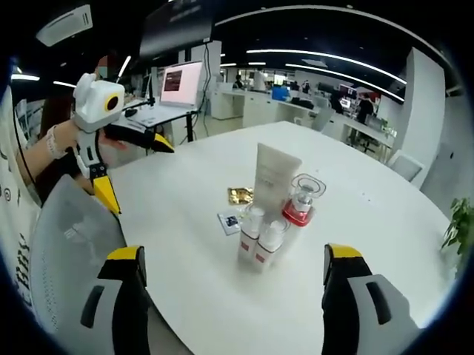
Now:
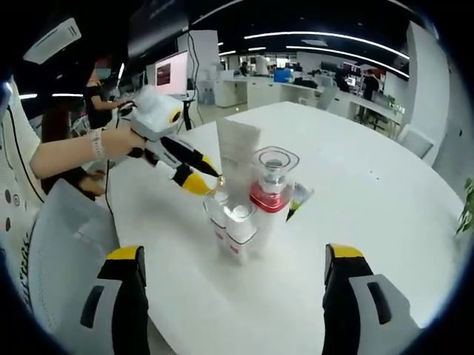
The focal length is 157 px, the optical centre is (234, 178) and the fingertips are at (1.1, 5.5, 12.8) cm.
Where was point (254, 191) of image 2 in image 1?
[287, 208]
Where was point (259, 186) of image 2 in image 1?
[292, 205]
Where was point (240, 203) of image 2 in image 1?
[275, 218]
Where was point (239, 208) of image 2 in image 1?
[277, 223]
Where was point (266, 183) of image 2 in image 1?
[299, 203]
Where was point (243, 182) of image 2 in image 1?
[276, 200]
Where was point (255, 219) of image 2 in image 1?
[286, 231]
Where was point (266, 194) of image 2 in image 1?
[297, 212]
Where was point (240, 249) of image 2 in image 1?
[267, 258]
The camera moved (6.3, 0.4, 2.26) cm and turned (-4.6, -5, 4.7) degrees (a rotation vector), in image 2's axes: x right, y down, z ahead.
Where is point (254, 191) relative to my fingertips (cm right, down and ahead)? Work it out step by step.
Match in image 1: (287, 208)
Lens distortion: small
Without the rotation = (287, 208) rotated by (4.6, 5, -4.7) degrees = (304, 191)
Disparity in x = 304 - 254 = 50 px
Pixels from centre = 304 - 234 = 70 px
Depth = (focal length · move right - pixels from centre · move ahead) / disparity = (157 · 6.3 - 70 · 2.26) / 50 = (989.1 - 158.2) / 50 = 830.9 / 50 = 16.6 cm
Right of the camera = (x - centre x) · depth / focal length = (254 - 234) · 16.6 / 157 = 2.1 cm
Down from the camera = (y - centre y) · depth / focal length = (191 - 178) · 16.6 / 157 = 1.4 cm
From the fingertips = (right, down, depth) - fingertips = (2.1, 1.4, 16.6) - (1.1, 5.5, 12.8) = (1.0, -4.1, 3.8) cm
Is that point where the fingertips would close? no
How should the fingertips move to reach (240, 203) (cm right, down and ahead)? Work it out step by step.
Match in image 1: (275, 218)
Lens distortion: small
Without the rotation = (275, 218) rotated by (4.6, 5, -4.7) degrees = (292, 202)
Disparity in x = 292 - 240 = 52 px
Pixels from centre = 292 - 234 = 58 px
Depth = (focal length · move right - pixels from centre · move ahead) / disparity = (157 · 6.3 - 58 · 2.26) / 52 = (989.1 - 131.08) / 52 = 858.02 / 52 = 16.5 cm
Right of the camera = (x - centre x) · depth / focal length = (240 - 234) · 16.5 / 157 = 0.6 cm
Down from the camera = (y - centre y) · depth / focal length = (203 - 178) · 16.5 / 157 = 2.6 cm
From the fingertips = (right, down, depth) - fingertips = (0.6, 2.6, 16.5) - (1.1, 5.5, 12.8) = (-0.5, -2.9, 3.7) cm
Is that point where the fingertips would close? no
